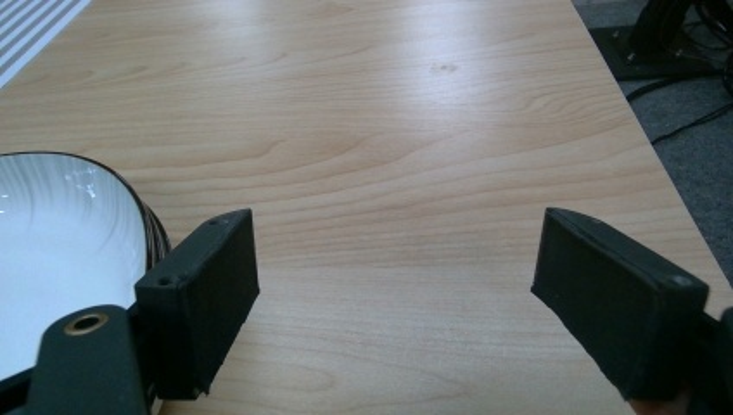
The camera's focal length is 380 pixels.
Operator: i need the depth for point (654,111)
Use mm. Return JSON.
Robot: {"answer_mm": 1034}
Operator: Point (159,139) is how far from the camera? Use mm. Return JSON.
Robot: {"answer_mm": 243}
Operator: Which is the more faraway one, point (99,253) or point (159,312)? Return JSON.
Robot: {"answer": "point (99,253)"}
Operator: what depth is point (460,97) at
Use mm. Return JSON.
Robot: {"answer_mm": 229}
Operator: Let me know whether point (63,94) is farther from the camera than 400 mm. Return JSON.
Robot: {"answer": false}
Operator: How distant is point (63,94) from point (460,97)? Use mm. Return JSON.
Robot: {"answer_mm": 304}
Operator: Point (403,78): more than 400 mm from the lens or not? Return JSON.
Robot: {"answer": false}
